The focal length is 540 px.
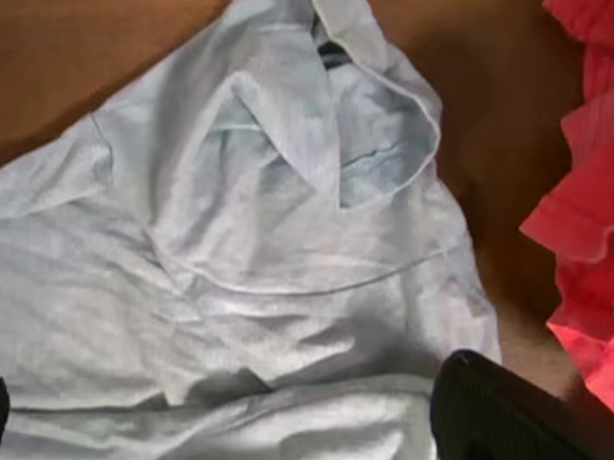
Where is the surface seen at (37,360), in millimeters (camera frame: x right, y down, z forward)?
(-141, 68, 263)

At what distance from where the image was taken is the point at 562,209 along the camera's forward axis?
0.235 m

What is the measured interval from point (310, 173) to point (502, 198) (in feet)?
0.332

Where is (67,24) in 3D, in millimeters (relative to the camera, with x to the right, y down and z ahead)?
(-127, -110, 276)

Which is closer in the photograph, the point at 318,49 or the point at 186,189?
the point at 186,189

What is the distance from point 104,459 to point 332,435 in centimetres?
11.7

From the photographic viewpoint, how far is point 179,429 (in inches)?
10.59

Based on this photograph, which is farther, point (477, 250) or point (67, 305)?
point (477, 250)

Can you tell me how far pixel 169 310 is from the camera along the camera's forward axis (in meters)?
0.272

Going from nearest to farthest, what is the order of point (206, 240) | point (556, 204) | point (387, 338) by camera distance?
point (556, 204) < point (206, 240) < point (387, 338)

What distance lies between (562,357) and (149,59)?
10.20 inches

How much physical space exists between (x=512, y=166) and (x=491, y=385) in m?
0.229

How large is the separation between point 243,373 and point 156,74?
16.1 centimetres

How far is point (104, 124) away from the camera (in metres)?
0.272

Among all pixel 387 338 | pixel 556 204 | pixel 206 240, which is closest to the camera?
pixel 556 204

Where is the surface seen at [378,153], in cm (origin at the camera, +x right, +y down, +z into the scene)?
(3.3, -3.7, 27.1)

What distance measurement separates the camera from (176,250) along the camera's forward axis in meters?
0.259

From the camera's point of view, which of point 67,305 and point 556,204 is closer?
point 556,204

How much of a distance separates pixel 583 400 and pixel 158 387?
0.213m

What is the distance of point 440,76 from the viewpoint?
0.294 meters

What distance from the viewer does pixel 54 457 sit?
0.857 ft

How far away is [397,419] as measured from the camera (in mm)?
265

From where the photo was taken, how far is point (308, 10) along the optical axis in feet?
0.915
